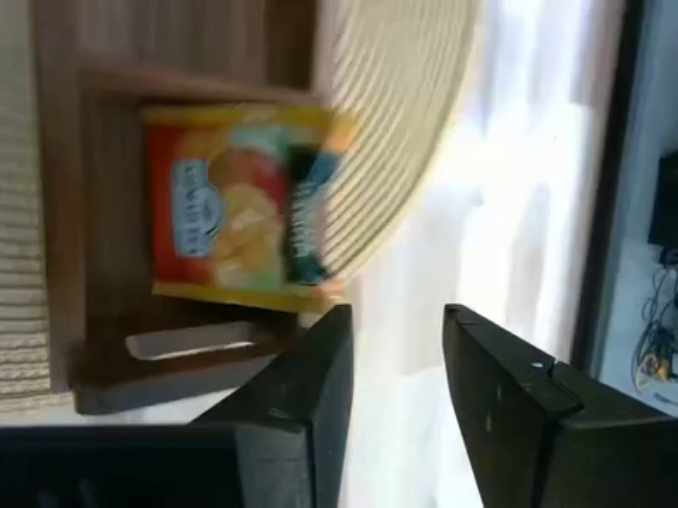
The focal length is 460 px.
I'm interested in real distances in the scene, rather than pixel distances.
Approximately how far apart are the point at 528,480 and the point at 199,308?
13.8 centimetres

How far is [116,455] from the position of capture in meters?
0.036

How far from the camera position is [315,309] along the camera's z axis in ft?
0.479

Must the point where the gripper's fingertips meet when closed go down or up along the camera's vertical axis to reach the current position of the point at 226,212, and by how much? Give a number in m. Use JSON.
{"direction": "up", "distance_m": 0.031}

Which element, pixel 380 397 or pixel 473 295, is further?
pixel 473 295

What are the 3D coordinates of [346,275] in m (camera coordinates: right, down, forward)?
(0.004, 0.011, 0.224)

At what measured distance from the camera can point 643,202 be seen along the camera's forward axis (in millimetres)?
2206

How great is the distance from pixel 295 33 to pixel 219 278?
0.086 meters

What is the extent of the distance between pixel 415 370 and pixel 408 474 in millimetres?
70

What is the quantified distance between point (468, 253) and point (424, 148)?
7.4 cm

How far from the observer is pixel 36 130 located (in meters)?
0.147

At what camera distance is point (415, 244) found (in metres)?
0.248

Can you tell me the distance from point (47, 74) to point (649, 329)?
10.106 ft

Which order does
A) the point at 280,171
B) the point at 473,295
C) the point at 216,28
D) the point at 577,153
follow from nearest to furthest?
the point at 280,171
the point at 216,28
the point at 473,295
the point at 577,153

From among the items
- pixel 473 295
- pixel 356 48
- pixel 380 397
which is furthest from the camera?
pixel 473 295

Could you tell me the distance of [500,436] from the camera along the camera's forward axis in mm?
78

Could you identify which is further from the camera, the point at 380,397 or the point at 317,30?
the point at 380,397

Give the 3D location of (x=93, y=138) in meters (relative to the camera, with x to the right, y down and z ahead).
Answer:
(-0.080, -0.038, 0.153)

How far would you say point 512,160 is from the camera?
27.8cm

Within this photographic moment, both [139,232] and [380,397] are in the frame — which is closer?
[139,232]

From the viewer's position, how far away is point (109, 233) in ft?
0.528

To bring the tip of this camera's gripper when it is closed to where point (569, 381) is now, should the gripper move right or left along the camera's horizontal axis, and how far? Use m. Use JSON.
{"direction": "right", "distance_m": 0.019}

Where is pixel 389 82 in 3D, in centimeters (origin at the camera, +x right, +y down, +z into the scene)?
(2.4, -8.1, 21.4)

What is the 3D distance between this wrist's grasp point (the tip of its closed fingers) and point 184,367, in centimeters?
6.1

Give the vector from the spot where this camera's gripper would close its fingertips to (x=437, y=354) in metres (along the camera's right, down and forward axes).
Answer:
(0.043, 0.043, 0.167)

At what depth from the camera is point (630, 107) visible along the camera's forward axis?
1.033 ft

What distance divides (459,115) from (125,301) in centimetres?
18.6
